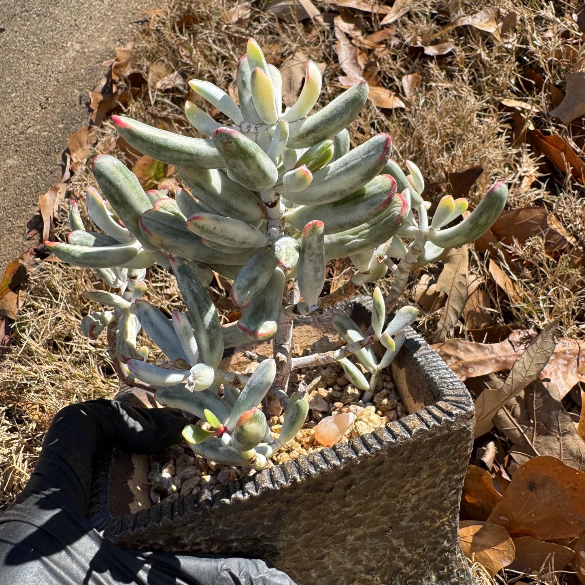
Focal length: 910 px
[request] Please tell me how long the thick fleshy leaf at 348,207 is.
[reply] 3.6 cm
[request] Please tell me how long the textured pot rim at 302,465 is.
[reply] 14.1 cm
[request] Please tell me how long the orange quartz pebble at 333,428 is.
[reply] 1.8 cm
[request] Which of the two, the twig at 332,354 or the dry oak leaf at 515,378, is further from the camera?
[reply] The dry oak leaf
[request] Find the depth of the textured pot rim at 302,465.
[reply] 32.2 cm
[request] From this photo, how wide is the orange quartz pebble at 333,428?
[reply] 1.0 cm
